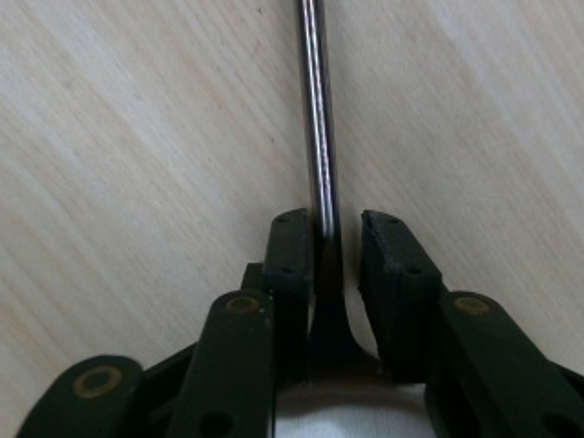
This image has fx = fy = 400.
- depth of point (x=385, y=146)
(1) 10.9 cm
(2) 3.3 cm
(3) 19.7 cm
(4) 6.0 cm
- 1
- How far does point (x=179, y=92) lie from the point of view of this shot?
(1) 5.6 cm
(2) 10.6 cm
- 2
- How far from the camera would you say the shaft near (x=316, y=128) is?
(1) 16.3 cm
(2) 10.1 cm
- 2
